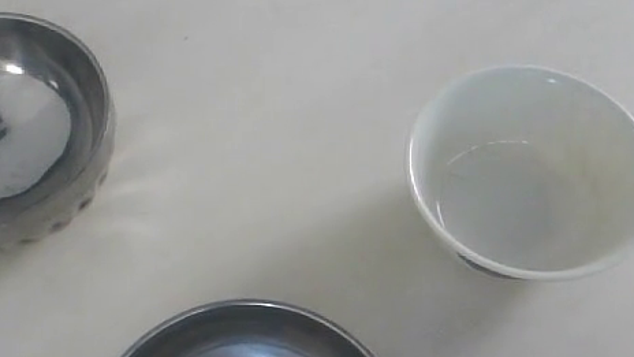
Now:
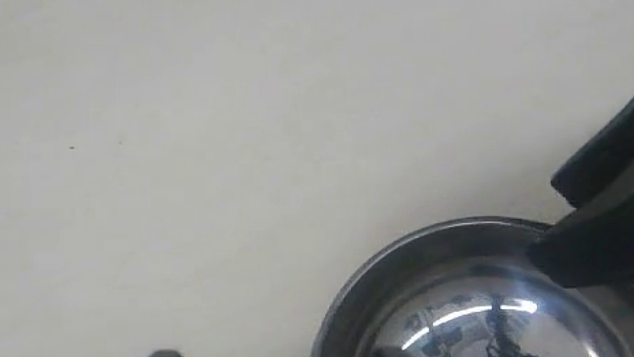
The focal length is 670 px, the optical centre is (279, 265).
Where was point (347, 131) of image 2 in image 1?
[140, 219]
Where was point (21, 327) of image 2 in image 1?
out of view
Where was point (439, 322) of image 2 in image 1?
out of view
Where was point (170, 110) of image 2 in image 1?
out of view
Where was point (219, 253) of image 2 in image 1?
out of view
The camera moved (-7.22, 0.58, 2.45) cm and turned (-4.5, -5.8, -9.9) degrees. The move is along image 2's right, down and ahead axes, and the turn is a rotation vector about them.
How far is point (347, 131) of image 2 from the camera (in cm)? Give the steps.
Match in image 1: (140, 219)
Lens distortion: small
Corrected for the turn = (140, 219) rotated by (4.5, 5.8, 9.9) degrees = (223, 150)
Parallax in x = 223 - 347 = -124 px
Pixels from centre = 223 - 279 = -56 px
Depth = (focal length * move right - pixels from centre * move ahead) / parallax = (670 * (-7.22) - (-56) * 2.45) / (-124) = (-4837.4 - (-137.2)) / (-124) = -4700.2 / (-124) = 37.9 cm
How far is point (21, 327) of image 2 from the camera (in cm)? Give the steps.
Match in image 1: out of view, so can't triangulate
Estimated depth ~ 35.1 cm
